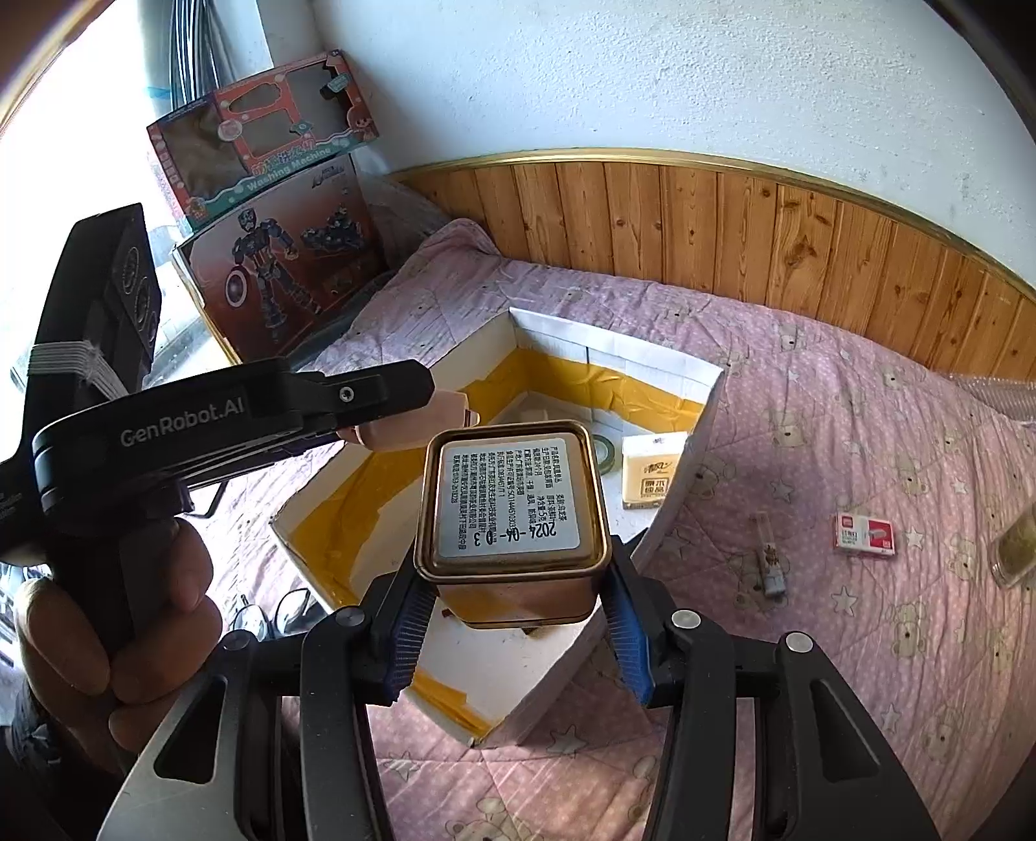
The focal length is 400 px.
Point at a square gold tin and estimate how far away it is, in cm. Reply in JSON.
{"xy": [512, 544], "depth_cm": 9.1}
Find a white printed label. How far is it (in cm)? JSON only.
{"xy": [505, 497], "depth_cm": 9.9}
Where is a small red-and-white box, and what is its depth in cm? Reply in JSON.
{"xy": [850, 526], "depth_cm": 26.3}
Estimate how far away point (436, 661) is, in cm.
28.3
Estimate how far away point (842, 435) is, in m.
0.343
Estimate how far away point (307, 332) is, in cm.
73.5
